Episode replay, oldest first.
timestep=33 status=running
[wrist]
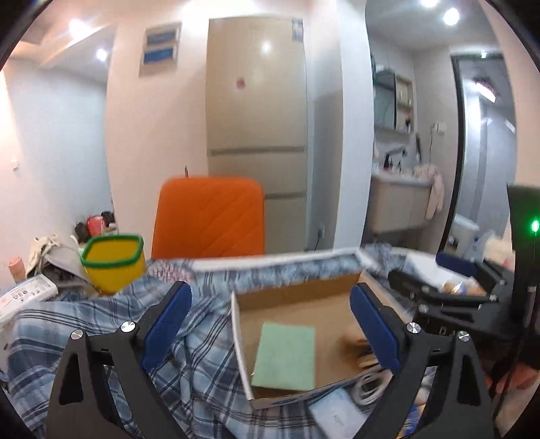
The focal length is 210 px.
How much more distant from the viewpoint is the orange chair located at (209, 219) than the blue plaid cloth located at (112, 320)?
35.2 cm.

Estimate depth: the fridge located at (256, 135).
95.3 cm.

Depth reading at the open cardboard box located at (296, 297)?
34.0 cm.

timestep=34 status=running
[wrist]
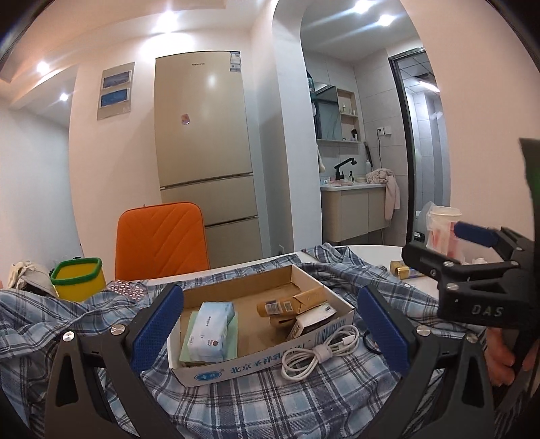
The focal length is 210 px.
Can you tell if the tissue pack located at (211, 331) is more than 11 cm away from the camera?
Yep.

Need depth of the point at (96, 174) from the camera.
117.5 cm.

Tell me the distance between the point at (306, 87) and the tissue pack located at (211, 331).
151.3 cm.

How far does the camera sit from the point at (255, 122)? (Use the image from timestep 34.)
158.5 cm.

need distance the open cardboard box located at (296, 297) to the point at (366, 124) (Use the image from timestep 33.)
120.9 cm.

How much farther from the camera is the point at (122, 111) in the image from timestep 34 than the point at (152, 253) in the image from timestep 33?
55.4 cm.

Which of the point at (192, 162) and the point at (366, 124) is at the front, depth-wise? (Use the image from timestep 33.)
The point at (366, 124).

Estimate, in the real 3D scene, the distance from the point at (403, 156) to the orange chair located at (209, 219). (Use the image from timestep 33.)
192.0 cm.

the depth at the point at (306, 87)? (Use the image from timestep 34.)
120.6 cm.

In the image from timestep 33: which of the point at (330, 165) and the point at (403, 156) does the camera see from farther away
The point at (403, 156).

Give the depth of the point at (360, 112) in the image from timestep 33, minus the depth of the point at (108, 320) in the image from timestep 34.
82.3 cm.

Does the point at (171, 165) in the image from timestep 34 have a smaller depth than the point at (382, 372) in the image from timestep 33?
Nope.

